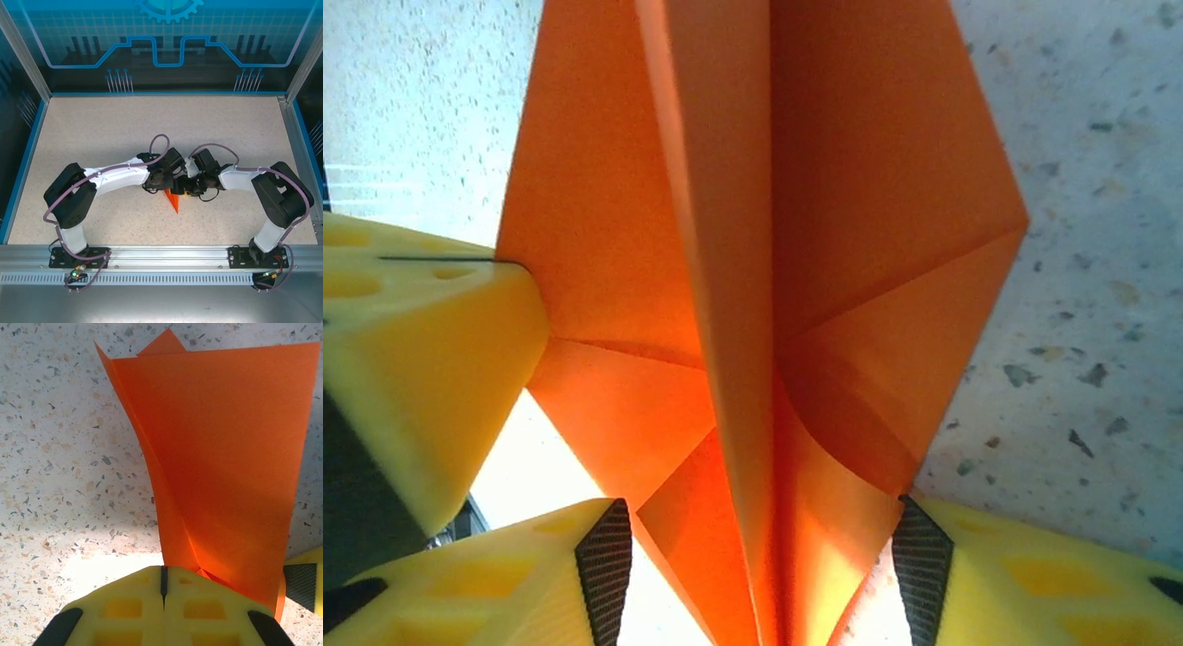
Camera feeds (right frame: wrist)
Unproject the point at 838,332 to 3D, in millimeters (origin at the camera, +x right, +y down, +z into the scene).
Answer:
(15, 1, 94)

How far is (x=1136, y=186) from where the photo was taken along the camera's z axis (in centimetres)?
6.3

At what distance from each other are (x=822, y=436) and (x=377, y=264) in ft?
0.256

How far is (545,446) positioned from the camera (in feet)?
0.712

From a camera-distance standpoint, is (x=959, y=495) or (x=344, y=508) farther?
(x=959, y=495)

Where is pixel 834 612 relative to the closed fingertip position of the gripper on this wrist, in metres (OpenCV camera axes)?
(0.015, 0.023, 0.013)

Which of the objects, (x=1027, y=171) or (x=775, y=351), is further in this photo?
(x=775, y=351)

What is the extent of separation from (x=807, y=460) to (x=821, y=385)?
1.4 centimetres

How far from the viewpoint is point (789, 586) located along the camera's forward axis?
0.111 meters

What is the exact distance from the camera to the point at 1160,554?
2.69 inches

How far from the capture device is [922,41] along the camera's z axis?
76 mm

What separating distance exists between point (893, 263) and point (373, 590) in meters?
0.083

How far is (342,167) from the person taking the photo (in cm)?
43.4

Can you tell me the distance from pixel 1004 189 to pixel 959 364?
27mm

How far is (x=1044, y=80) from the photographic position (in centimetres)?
6.8

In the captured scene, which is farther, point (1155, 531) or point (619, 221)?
point (619, 221)

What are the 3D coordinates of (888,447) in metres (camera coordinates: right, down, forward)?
(0.024, 0.021, 0.094)

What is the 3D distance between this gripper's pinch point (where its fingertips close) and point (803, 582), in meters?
0.025

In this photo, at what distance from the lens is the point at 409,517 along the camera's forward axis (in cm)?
7.0

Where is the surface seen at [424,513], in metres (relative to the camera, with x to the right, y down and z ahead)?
(-0.045, 0.025, 0.071)

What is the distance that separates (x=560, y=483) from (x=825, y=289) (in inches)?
6.52

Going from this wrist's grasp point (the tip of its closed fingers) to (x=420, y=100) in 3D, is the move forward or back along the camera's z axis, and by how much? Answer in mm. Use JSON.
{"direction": "forward", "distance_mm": 163}

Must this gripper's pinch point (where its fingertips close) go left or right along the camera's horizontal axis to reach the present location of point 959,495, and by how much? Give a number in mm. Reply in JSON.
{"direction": "right", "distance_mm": 33}

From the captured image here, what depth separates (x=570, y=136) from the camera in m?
0.084
